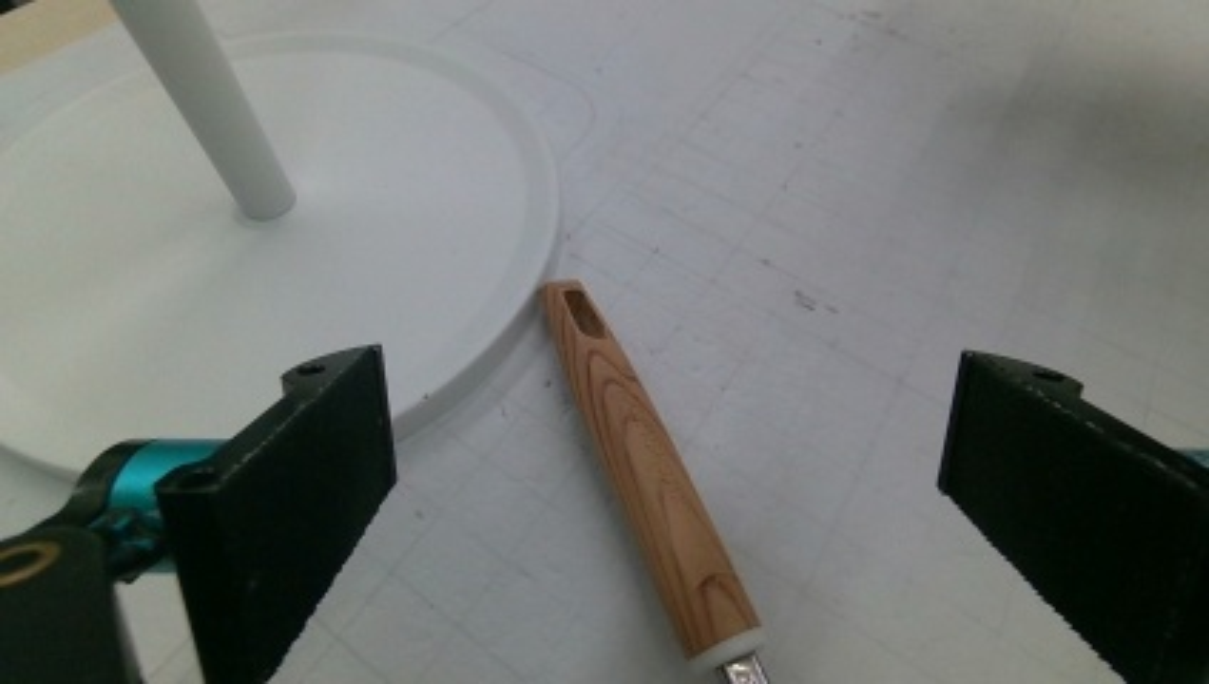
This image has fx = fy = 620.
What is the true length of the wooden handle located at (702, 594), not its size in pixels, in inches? 5 in.
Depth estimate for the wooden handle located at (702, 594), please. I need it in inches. 6 in.
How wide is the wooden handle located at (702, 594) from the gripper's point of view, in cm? 2 cm.
